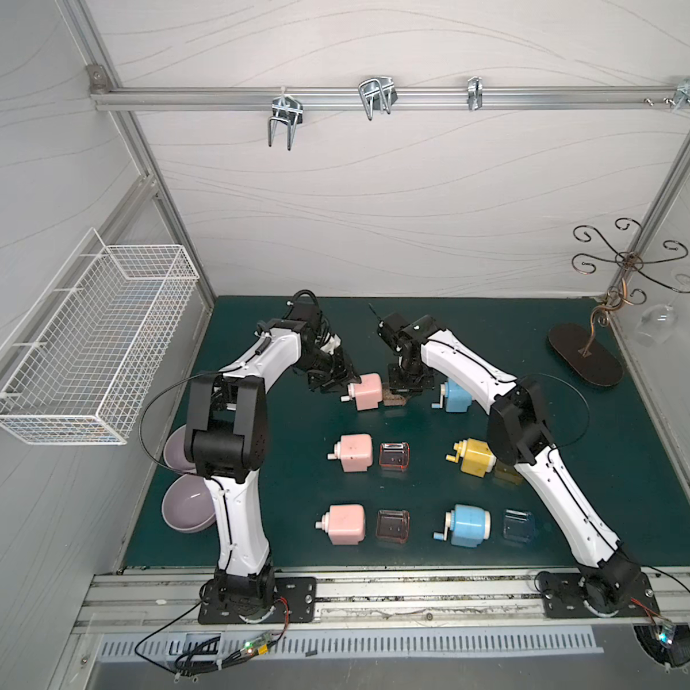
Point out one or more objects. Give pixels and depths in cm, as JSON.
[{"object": "metal hook", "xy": [287, 110], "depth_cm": 79.9}, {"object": "white slotted cable duct", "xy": [482, 642], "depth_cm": 71.2}, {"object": "black metal hook stand", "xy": [594, 360], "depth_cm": 107.7}, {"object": "metal hook small", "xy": [475, 99], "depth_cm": 79.6}, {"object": "metal hook", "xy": [684, 93], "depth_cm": 78.0}, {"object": "yellow tray", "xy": [503, 471], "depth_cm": 90.4}]
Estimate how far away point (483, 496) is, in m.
0.881
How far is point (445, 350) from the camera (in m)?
0.738
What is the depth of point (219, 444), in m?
0.543
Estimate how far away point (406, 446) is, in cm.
91.6
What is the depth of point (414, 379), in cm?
87.2
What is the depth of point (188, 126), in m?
0.883
